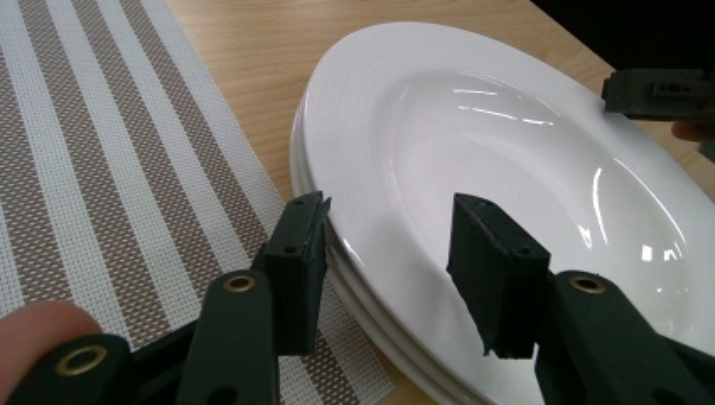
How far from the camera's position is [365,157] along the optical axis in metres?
0.126

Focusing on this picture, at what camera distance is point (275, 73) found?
8.67 inches

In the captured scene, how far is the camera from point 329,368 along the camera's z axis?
13.3 cm

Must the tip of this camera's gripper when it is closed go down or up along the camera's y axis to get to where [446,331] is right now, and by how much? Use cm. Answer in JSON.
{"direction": "down", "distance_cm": 2.4}

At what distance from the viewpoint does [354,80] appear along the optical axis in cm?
15.8

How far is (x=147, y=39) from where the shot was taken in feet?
0.655

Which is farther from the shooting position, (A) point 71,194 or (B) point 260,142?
(B) point 260,142

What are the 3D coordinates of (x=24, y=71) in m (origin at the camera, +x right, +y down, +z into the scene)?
(-0.148, -0.058, 0.162)

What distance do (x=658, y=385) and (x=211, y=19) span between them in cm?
26.5

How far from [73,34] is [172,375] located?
20.2 centimetres

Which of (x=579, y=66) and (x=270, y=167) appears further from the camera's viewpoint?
(x=579, y=66)

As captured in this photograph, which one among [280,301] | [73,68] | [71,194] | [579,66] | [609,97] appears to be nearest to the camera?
[280,301]

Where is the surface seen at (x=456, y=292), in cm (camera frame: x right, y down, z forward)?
(2.7, 2.4, 9.9)

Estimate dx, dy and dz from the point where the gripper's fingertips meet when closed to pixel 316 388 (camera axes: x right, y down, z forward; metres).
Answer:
(-0.024, 0.058, 0.014)

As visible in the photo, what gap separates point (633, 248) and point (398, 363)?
0.163m

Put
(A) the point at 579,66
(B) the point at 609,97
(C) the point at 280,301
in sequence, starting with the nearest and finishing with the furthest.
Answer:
1. (C) the point at 280,301
2. (B) the point at 609,97
3. (A) the point at 579,66

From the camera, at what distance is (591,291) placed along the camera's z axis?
66mm

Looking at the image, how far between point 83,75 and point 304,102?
0.122 meters

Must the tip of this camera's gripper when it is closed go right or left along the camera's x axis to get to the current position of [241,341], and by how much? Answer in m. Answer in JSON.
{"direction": "left", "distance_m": 0.027}

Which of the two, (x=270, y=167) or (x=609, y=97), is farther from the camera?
(x=609, y=97)

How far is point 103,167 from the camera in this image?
14.8 centimetres

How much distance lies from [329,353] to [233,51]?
180mm

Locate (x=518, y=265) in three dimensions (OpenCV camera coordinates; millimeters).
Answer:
(30, 12, 69)

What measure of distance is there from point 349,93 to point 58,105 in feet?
0.417

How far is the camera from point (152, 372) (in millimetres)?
61

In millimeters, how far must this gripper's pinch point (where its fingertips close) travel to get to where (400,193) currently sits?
54

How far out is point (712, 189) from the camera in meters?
0.329
